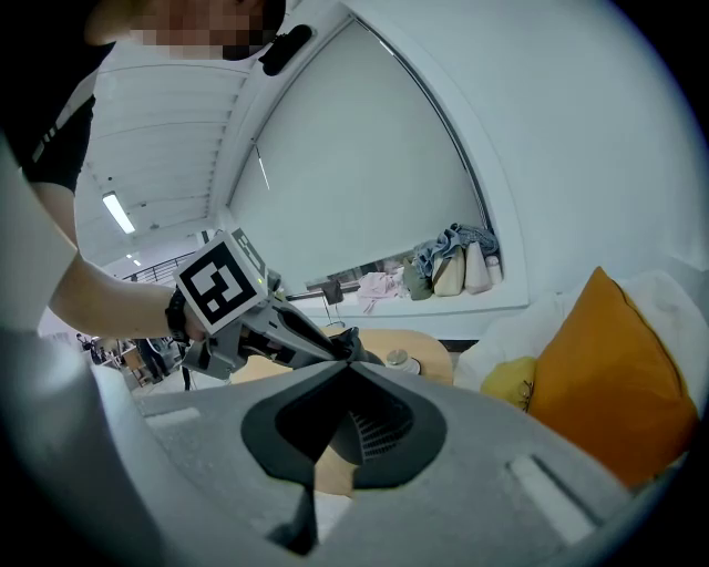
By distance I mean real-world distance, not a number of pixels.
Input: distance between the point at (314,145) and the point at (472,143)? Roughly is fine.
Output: ~1.19 meters
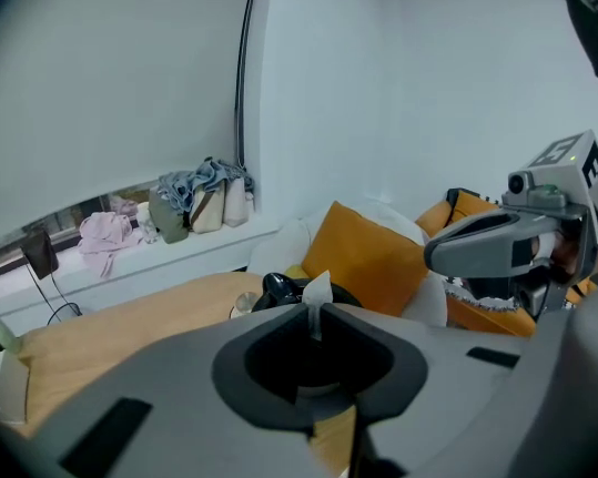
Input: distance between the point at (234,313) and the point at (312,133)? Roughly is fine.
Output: ~0.92 meters
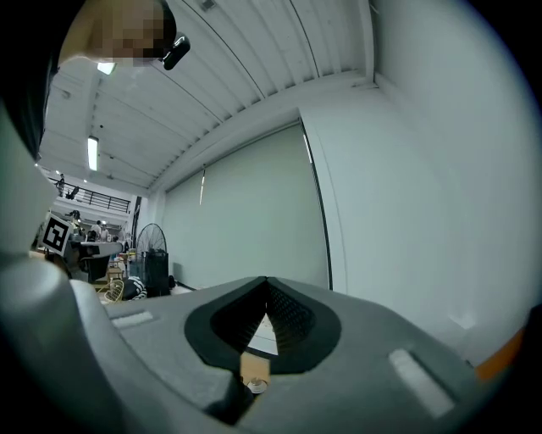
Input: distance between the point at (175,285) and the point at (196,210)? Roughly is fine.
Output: ~1.51 meters
